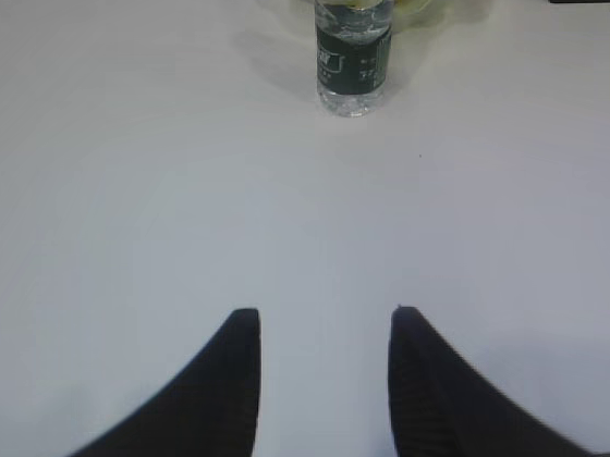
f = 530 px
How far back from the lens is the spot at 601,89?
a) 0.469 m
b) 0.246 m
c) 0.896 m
a
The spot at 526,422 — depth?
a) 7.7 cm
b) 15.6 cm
a
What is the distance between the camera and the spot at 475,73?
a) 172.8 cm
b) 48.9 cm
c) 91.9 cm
b
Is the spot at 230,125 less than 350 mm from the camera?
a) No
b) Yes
a
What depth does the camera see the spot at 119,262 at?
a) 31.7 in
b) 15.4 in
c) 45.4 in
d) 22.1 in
b
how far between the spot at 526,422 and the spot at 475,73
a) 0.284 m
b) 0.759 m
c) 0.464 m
c
